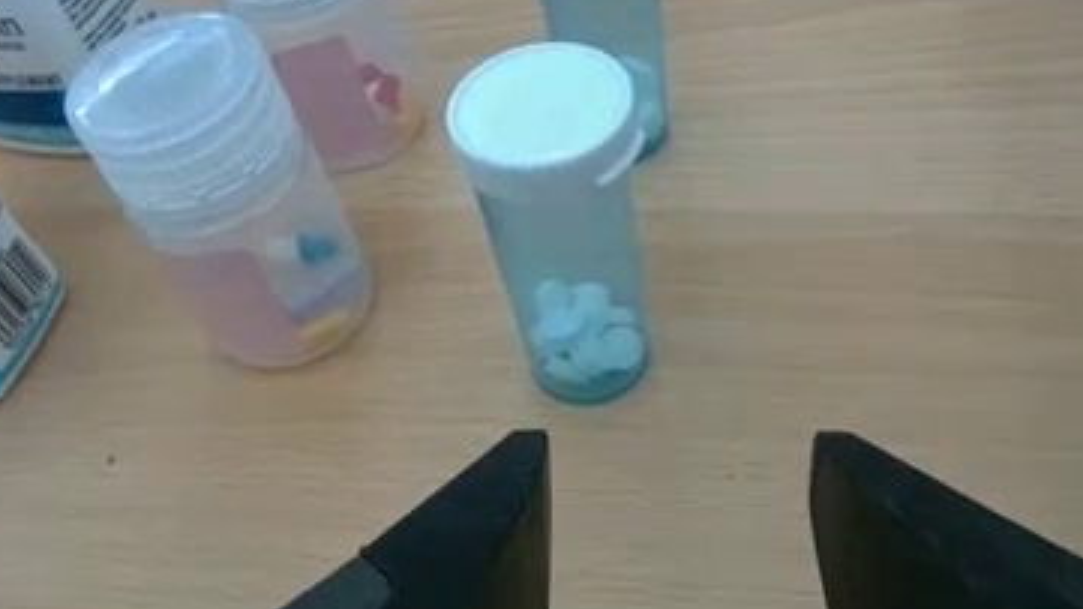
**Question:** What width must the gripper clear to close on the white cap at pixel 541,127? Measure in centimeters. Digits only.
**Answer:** 2.5

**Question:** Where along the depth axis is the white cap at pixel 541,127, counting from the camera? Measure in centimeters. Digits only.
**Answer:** 13.1

